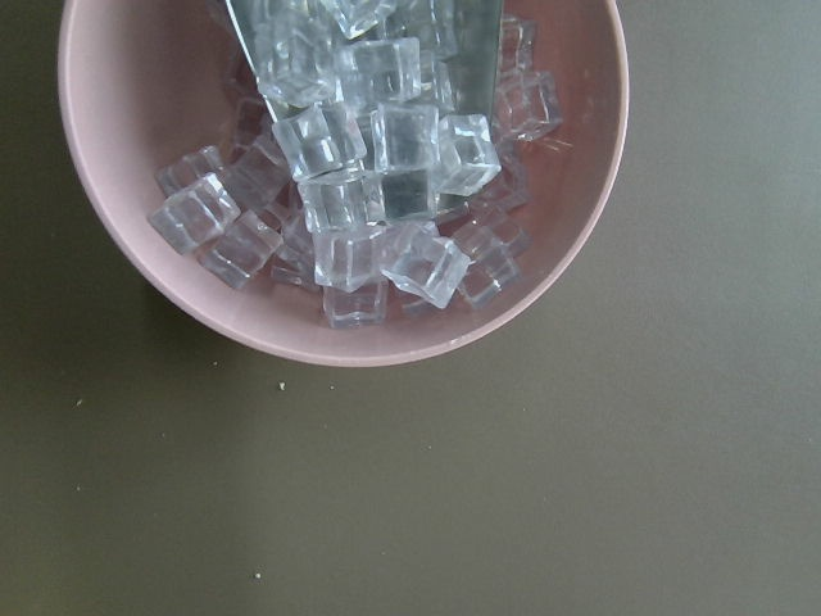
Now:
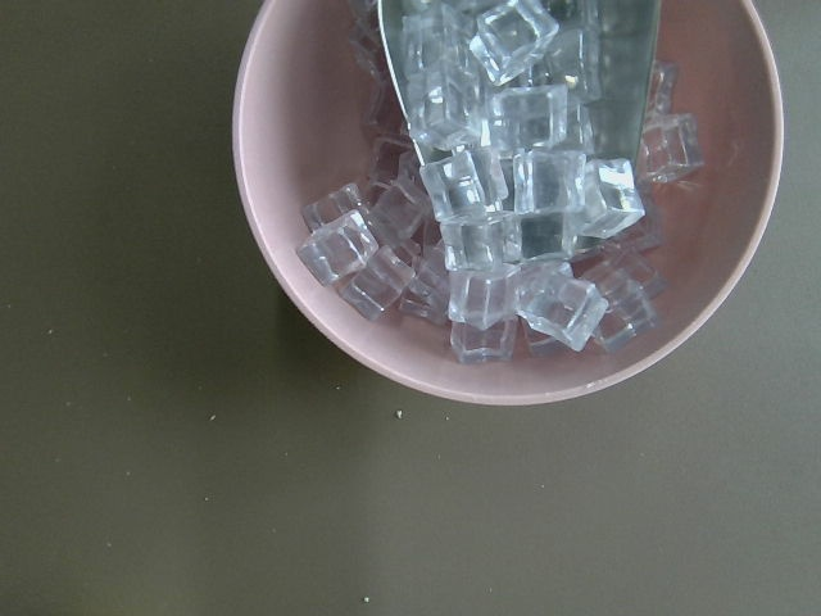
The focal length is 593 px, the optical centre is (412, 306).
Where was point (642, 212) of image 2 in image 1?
[498, 167]
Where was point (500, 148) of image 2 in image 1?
[358, 104]
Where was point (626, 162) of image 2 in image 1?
[482, 117]
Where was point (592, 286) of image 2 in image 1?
[449, 242]
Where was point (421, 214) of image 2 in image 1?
[284, 177]
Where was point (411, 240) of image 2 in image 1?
[277, 204]
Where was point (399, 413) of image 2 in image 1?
[282, 385]
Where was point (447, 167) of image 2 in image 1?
[302, 124]
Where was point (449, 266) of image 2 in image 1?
[311, 228]
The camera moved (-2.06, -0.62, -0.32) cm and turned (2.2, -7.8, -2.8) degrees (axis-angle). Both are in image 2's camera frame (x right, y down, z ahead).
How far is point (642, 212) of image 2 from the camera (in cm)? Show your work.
Match in image 1: (498, 167)
Lens distortion: small
Corrected for the turn = (498, 167) rotated by (-2.2, 7.8, 2.8) degrees = (588, 193)
Shift in x = 588 - 642 = -54 px
Pixels from centre = 588 - 412 = 176 px
Depth = (focal length * move right - pixels from centre * move ahead) / shift = (593 * (-2.06) - 176 * (-0.32)) / (-54) = (-1221.58 - (-56.32)) / (-54) = -1165.26 / (-54) = 21.6 cm
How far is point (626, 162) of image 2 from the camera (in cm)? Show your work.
Match in image 1: (482, 117)
Lens distortion: small
Corrected for the turn = (482, 117) rotated by (-2.2, 7.8, 2.8) degrees = (573, 143)
Shift in x = 573 - 626 = -53 px
Pixels from centre = 573 - 412 = 161 px
Depth = (focal length * move right - pixels from centre * move ahead) / shift = (593 * (-2.06) - 161 * (-0.32)) / (-53) = (-1221.58 - (-51.52)) / (-53) = -1170.06 / (-53) = 22.1 cm
